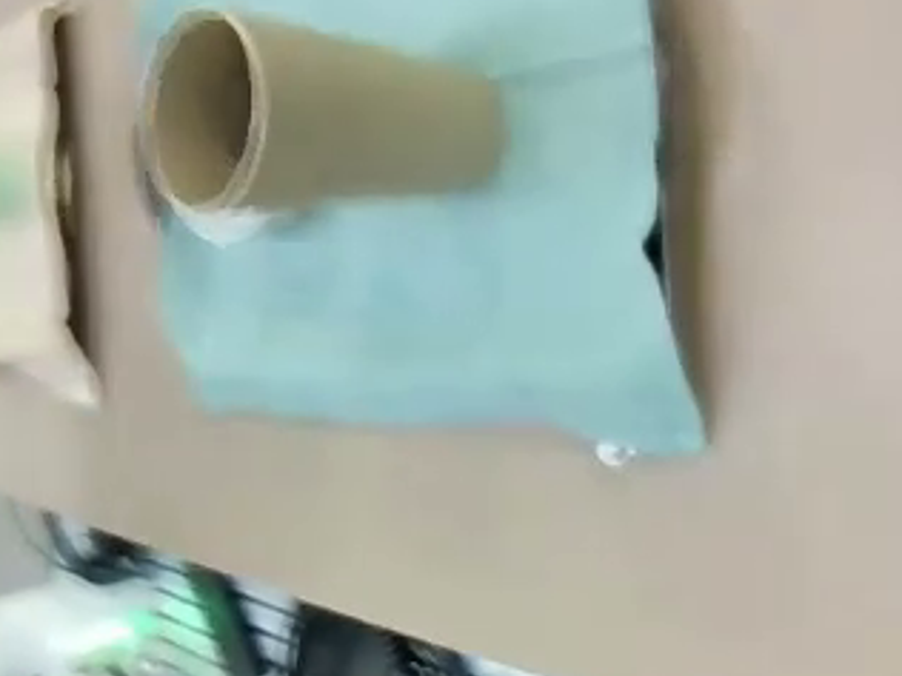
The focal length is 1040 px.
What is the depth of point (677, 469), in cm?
45.8
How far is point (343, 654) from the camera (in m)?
0.877
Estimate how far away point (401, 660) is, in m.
0.801
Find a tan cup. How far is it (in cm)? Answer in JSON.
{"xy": [269, 115], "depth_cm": 38.7}
